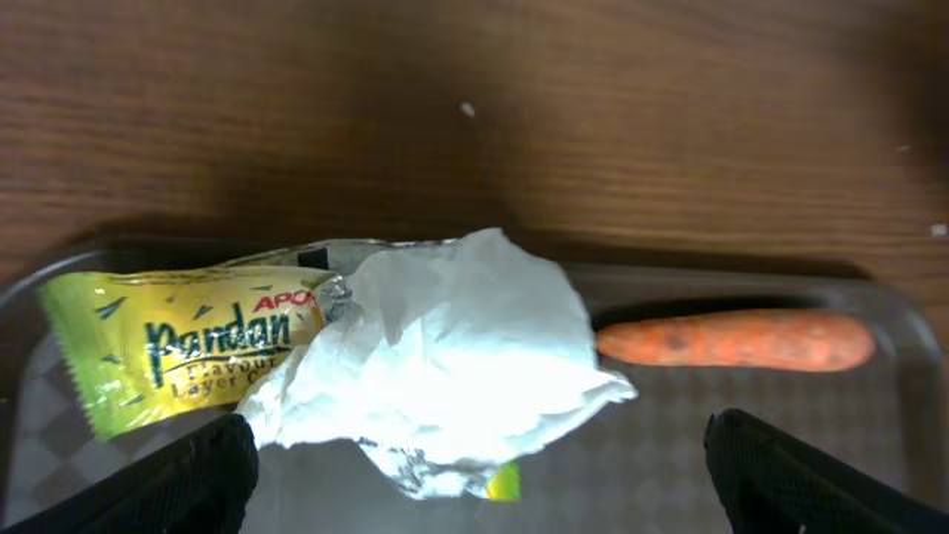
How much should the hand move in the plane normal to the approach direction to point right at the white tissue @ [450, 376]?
0.8 cm left, 2.4 cm down.

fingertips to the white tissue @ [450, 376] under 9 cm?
Yes.

